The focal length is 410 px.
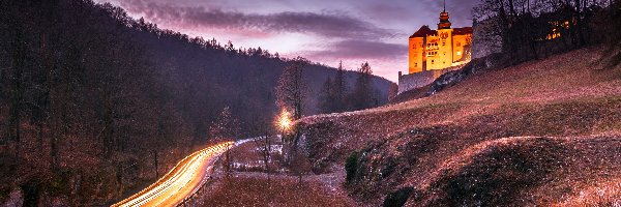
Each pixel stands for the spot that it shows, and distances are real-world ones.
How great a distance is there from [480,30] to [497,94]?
1335 inches

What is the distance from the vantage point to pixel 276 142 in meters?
76.2

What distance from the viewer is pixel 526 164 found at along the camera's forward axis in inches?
811

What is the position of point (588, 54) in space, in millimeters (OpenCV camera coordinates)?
(31022, -5488, 45219)

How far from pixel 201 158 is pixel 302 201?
35.7 metres

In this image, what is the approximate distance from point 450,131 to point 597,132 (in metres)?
9.67

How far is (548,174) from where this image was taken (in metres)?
19.3

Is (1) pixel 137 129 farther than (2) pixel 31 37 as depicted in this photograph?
Yes

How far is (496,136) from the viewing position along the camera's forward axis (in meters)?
27.7

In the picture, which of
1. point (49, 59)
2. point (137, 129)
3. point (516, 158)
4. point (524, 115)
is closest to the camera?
point (516, 158)

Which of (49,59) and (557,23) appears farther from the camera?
(557,23)

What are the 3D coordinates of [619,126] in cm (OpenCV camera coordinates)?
(1730, 130, 2269)

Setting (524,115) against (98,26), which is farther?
(98,26)

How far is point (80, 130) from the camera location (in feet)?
144

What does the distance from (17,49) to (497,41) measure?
209 feet

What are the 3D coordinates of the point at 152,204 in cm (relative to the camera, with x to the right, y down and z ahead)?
(-1297, 829, 3328)

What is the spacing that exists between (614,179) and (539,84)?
29.3 meters

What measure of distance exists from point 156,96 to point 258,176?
135 feet

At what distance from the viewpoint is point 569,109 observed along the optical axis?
92.2 feet

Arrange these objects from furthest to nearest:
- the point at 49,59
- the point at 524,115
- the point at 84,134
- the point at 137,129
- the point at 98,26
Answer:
1. the point at 98,26
2. the point at 137,129
3. the point at 84,134
4. the point at 49,59
5. the point at 524,115

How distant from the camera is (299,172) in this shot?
1553 inches

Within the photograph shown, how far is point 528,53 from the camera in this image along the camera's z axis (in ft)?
189

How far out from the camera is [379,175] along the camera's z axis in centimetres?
2992
